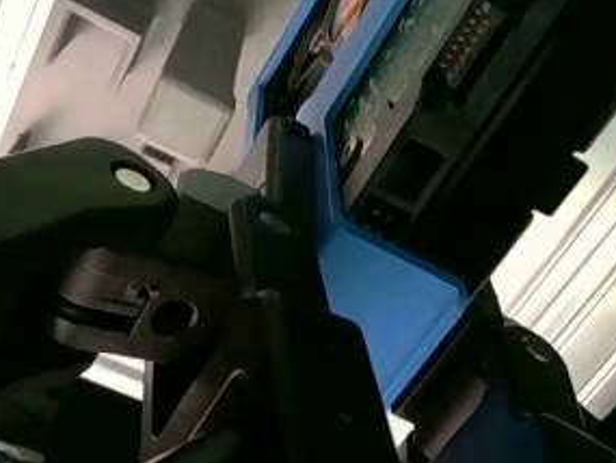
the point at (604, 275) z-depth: 51 cm
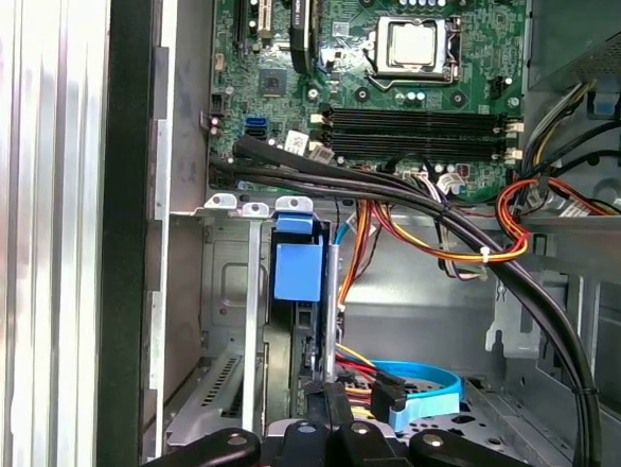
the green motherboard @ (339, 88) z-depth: 33 cm
